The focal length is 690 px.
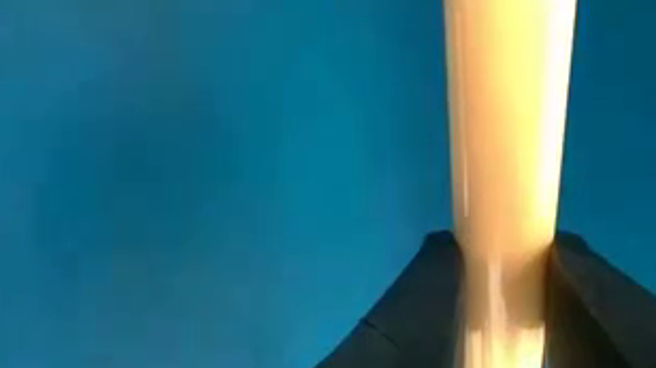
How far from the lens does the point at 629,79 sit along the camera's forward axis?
0.143 m

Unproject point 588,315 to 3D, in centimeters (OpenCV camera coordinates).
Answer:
(3.0, 1.5, 7.7)

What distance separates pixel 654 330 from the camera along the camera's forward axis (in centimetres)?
7.1

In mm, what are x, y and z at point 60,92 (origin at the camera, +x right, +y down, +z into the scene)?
(-49, -17, 139)

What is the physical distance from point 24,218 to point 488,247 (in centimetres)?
9.2

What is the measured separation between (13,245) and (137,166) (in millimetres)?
28

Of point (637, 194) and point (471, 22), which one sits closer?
point (471, 22)

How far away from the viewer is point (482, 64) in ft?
0.296

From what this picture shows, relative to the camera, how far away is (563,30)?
3.48 inches

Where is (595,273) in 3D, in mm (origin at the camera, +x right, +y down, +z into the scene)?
(35, 12, 88)

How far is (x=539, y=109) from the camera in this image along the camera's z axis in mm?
92

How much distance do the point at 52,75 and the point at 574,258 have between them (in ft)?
0.331

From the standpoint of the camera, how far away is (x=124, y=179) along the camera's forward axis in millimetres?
144

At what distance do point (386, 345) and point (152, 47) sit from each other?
89 mm

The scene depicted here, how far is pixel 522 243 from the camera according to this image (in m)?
0.101

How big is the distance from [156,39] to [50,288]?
0.175 feet

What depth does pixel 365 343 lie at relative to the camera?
2.83 inches

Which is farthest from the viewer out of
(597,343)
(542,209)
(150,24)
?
(150,24)

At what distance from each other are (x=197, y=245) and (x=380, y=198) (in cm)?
3.8

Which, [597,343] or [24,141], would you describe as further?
[24,141]

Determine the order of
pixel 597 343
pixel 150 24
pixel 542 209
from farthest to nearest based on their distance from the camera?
pixel 150 24 → pixel 542 209 → pixel 597 343

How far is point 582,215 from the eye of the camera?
0.497 feet

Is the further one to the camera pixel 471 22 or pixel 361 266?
pixel 361 266
